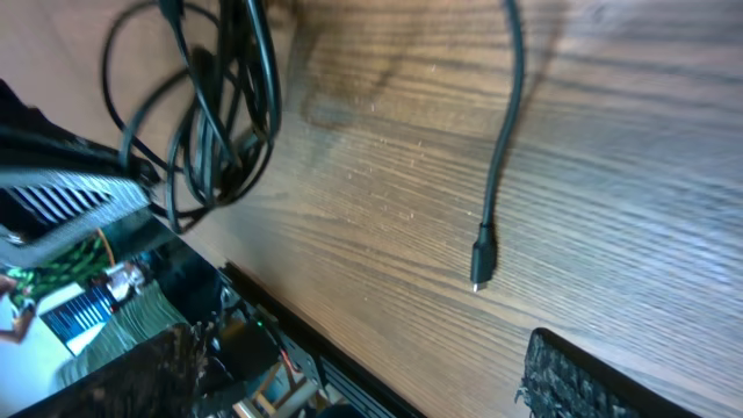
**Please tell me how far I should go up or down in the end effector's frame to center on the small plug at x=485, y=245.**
down by 1.1 inches

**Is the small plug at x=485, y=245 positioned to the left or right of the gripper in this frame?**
right

